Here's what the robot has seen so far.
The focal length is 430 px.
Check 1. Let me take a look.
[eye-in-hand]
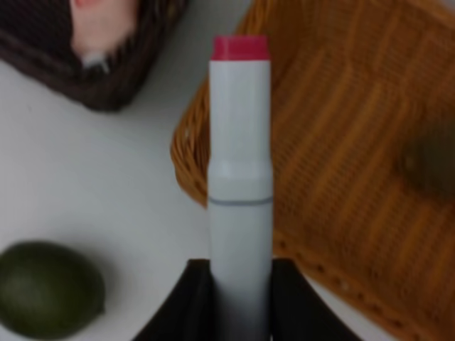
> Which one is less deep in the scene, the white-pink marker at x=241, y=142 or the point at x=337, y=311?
the white-pink marker at x=241, y=142
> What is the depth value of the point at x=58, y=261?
approx. 0.261 meters
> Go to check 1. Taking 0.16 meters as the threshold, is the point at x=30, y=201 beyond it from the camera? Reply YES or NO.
YES
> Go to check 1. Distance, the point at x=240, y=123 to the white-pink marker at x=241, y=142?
approx. 0.004 meters
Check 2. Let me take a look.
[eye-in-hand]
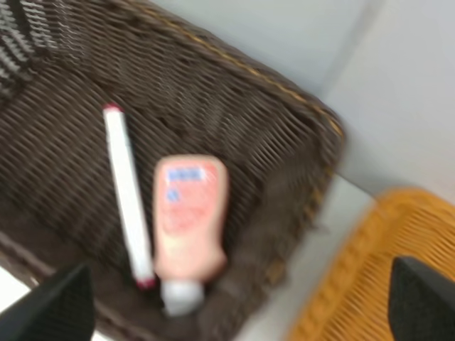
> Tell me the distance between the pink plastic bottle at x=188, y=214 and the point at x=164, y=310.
approx. 0.068 meters
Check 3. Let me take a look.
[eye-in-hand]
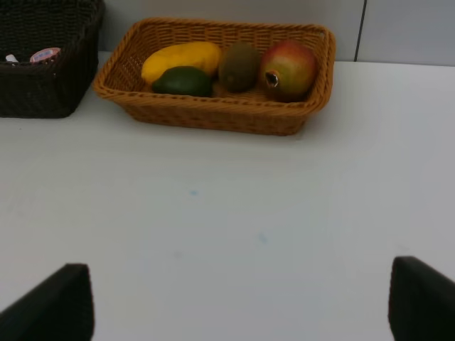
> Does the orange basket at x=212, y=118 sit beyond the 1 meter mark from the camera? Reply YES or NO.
NO
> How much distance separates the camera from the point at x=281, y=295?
approx. 0.404 meters
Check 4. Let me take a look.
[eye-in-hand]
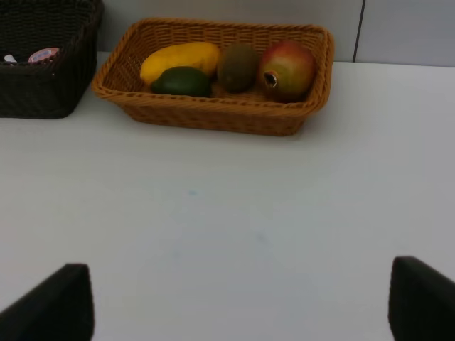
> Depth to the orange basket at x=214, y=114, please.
approx. 0.539 meters
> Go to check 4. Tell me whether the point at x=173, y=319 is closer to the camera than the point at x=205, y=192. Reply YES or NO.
YES
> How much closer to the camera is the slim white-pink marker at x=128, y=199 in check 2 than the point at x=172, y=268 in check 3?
0.102 meters
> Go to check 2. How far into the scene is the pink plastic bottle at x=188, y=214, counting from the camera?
approx. 0.304 meters
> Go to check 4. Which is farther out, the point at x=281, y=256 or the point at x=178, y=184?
the point at x=178, y=184
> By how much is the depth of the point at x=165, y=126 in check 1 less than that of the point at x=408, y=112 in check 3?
0.234 meters
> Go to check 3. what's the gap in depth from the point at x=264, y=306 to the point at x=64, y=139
approx. 0.192 meters
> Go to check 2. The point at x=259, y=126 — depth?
approx. 0.323 meters
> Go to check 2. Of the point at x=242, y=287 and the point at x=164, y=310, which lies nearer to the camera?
the point at x=242, y=287
